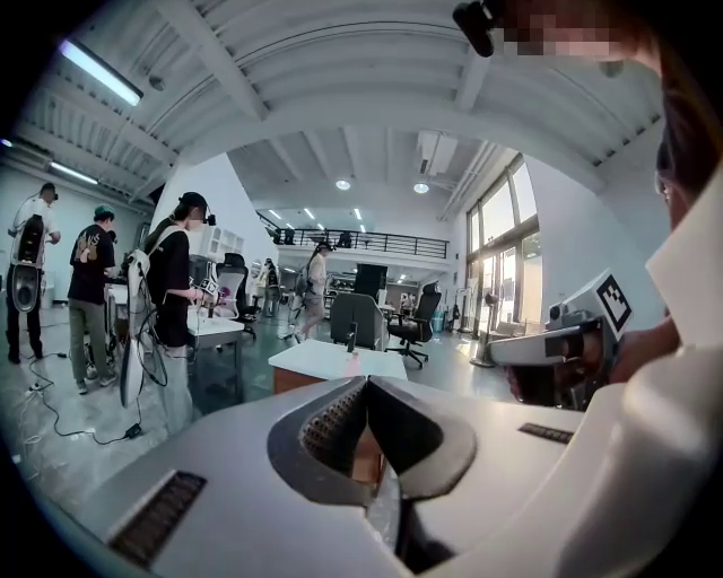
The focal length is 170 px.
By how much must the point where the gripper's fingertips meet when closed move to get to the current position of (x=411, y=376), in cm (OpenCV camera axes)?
(55.2, 92.9, 169.8)

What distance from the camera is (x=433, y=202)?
655.8cm

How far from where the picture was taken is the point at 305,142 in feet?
16.637

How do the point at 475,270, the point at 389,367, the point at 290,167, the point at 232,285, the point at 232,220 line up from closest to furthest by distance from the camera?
1. the point at 389,367
2. the point at 232,285
3. the point at 232,220
4. the point at 475,270
5. the point at 290,167

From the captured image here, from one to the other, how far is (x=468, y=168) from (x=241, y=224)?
6.423 m

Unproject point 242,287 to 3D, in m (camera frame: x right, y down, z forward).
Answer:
(-1.599, -0.054, 1.989)

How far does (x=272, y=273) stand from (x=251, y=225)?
1.540 m

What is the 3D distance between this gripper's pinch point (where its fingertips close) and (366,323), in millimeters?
1262

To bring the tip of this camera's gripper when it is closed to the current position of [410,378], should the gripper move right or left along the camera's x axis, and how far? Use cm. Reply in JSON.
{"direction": "right", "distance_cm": 52.0}

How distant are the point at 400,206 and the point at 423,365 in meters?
6.622

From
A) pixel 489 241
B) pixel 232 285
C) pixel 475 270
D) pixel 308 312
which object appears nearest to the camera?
pixel 232 285

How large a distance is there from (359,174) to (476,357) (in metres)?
7.689

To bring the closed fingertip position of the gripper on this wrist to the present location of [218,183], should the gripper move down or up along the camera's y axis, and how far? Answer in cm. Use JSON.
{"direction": "up", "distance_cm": 241.6}

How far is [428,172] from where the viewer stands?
4.846 m

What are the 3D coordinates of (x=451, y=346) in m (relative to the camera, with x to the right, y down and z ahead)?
(1.958, 1.217, 3.455)

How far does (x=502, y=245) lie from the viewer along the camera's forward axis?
3458mm

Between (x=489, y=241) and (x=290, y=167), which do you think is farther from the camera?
(x=290, y=167)

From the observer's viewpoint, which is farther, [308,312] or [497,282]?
[497,282]

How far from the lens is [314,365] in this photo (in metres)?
0.726

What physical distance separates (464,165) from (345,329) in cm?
620.6

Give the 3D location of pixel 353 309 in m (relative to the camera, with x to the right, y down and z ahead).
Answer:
(-0.081, 0.150, 1.367)

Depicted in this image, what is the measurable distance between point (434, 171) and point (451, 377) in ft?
19.522

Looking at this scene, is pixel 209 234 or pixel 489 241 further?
pixel 489 241

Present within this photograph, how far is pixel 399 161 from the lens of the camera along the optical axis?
17.508ft

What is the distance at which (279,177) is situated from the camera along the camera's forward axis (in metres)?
6.708

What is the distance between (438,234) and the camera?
662.1 centimetres

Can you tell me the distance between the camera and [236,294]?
1957mm
